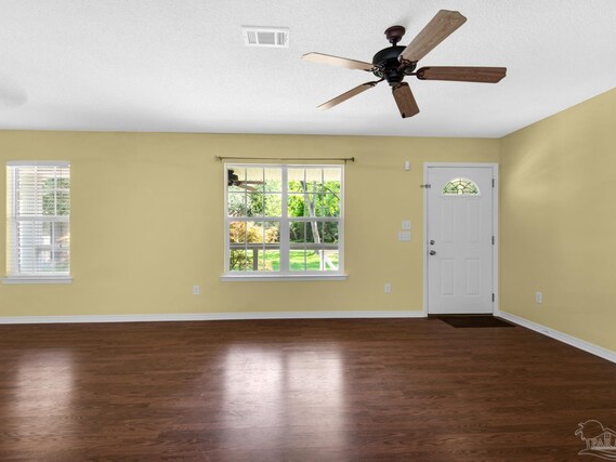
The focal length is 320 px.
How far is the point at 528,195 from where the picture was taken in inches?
154

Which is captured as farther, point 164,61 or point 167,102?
point 167,102

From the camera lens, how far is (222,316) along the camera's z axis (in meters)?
4.09

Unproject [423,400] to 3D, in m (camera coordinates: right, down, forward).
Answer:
(0.79, 1.17, 2.24)

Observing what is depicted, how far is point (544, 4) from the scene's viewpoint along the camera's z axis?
184cm

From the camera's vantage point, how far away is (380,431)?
6.22ft

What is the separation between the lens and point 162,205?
159 inches

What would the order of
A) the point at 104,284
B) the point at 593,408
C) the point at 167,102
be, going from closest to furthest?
the point at 593,408
the point at 167,102
the point at 104,284

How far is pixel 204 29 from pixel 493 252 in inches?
167

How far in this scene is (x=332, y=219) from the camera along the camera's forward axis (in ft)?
14.1

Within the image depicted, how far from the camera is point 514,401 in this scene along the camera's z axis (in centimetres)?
223

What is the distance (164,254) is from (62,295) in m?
1.33

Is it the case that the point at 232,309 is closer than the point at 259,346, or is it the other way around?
the point at 259,346

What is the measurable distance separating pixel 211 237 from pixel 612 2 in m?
3.94

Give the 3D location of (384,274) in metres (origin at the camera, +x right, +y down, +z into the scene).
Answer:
(1.01, 0.57, 4.30)

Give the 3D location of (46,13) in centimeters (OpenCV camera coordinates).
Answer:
(-152, -126, 180)

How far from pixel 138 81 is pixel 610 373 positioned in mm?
4546

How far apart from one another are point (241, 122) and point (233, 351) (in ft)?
8.19

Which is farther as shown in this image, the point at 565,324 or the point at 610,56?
the point at 565,324

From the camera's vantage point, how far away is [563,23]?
6.52 feet

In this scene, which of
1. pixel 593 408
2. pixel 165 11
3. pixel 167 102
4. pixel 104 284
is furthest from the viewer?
pixel 104 284

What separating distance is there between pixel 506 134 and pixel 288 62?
332 centimetres

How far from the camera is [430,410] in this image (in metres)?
2.12
